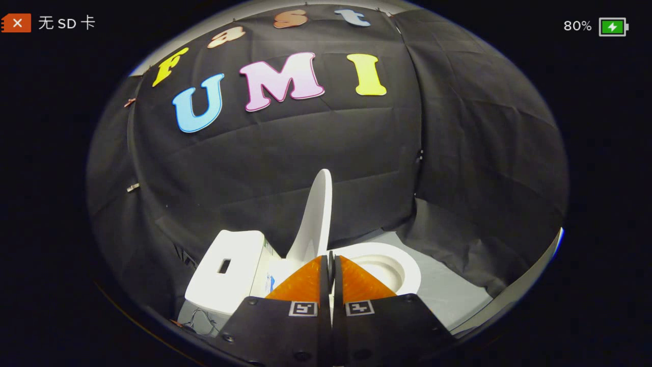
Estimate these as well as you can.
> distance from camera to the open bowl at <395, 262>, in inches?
19.6 in
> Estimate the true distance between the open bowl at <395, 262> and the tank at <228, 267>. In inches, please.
20.6 in
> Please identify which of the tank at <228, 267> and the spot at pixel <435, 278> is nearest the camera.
the tank at <228, 267>
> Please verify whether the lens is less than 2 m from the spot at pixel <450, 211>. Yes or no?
yes
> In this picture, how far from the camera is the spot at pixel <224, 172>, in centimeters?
67.5 cm
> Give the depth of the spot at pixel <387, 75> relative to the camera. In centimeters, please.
61.0 cm
